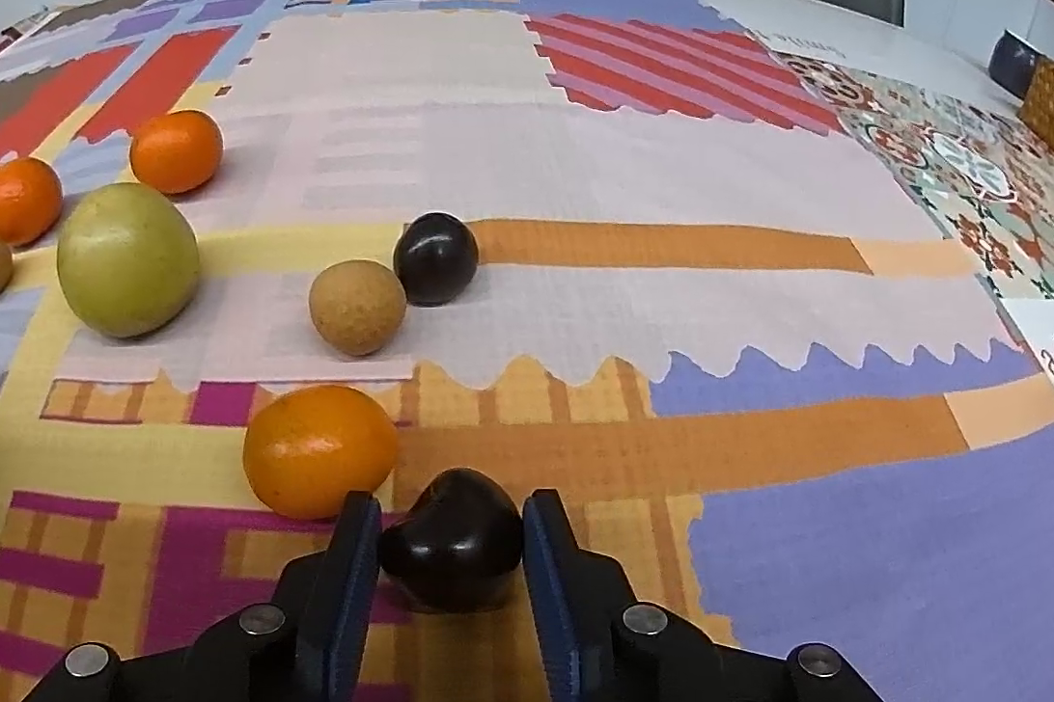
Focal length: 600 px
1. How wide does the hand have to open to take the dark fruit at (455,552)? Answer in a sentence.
The real-world width of the dark fruit at (455,552) is close to 2.8 cm.
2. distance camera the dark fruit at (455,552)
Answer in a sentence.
The distance between the lens and the dark fruit at (455,552) is 10.9 cm.
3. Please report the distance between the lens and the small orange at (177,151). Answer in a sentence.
The camera is separated from the small orange at (177,151) by 20.7 cm.
